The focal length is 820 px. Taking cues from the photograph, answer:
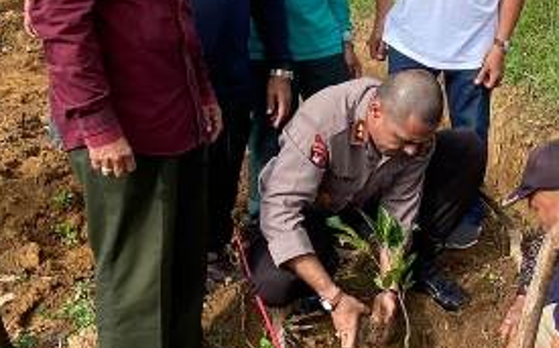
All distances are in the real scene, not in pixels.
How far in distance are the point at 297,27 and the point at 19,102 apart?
3.70 meters

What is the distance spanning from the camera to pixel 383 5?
12.3 feet

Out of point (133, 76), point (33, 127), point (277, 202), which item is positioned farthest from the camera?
point (33, 127)

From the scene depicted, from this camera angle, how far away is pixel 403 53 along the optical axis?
3.62 meters

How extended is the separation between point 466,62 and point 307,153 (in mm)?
978

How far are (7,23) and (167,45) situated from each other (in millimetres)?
7346

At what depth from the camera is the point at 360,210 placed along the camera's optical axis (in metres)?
3.32

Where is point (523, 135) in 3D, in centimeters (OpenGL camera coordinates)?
(152, 24, -493)

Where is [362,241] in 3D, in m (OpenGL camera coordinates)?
(0.33, -0.26, -3.19)

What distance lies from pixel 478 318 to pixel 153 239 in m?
1.65

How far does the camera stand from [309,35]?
3.68 meters

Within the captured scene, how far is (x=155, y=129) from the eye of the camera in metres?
2.45

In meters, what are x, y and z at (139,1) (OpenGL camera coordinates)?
(-0.39, 0.48, -2.34)

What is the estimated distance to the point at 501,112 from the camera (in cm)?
535

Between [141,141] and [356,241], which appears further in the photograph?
[356,241]

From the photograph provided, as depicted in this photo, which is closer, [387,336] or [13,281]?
[387,336]

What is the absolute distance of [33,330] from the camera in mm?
3466

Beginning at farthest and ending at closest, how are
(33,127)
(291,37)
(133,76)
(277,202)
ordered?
1. (33,127)
2. (291,37)
3. (277,202)
4. (133,76)

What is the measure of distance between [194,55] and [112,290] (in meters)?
0.76

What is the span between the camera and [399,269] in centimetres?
314

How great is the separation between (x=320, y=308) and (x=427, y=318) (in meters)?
0.47

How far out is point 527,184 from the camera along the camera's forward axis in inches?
86.5

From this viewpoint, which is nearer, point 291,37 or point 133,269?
point 133,269
